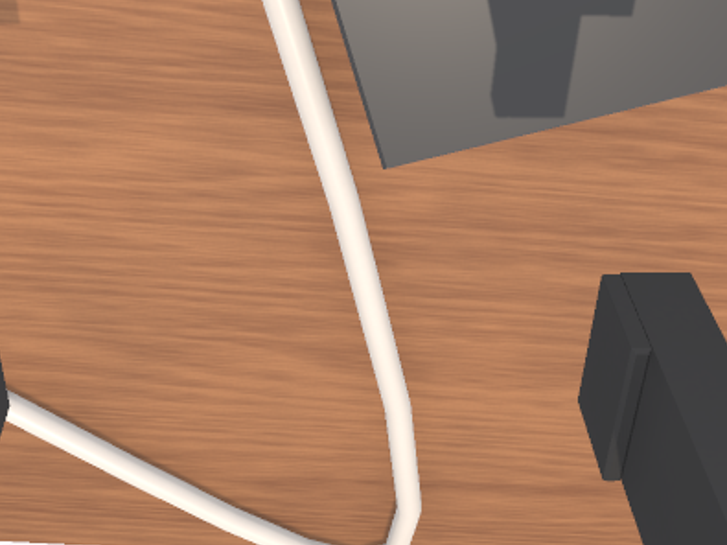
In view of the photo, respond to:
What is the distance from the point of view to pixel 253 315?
22.7 centimetres

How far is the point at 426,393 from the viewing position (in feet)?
0.80

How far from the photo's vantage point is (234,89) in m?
0.19

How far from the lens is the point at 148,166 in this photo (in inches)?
7.96

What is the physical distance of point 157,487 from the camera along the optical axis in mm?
252
